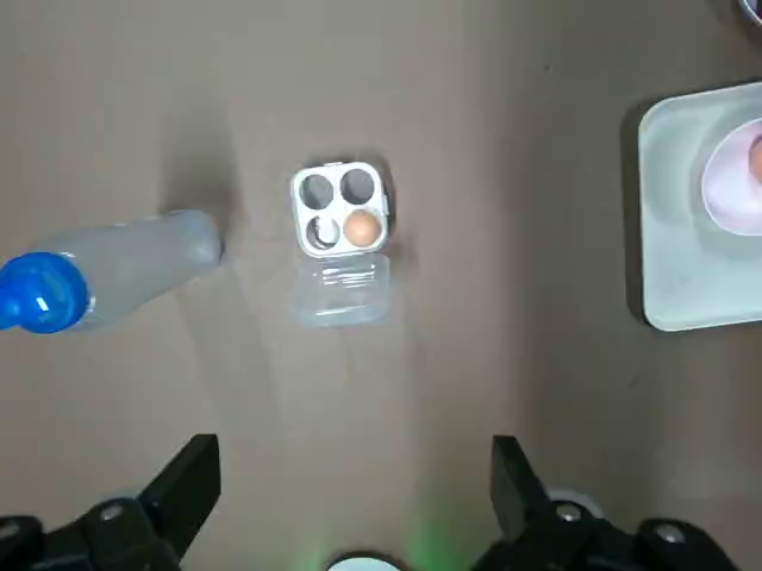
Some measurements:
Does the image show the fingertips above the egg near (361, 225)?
no
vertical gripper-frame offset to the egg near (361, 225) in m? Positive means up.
0.078
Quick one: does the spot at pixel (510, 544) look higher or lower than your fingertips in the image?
lower
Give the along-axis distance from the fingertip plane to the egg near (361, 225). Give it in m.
0.371
